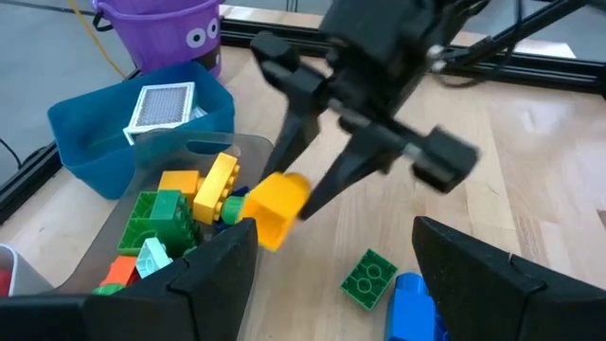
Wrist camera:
<question>Would the patterned card located at (163, 107) survive a crop that discards the right half of the image?</question>
<answer>yes</answer>
<question>Suppose wrapping paper unrolled sideways across the frame reached the patterned card located at (163, 107) first and the green brick located at (369, 278) second. Which edge, left or right, did it start at?</question>
<answer>left</answer>
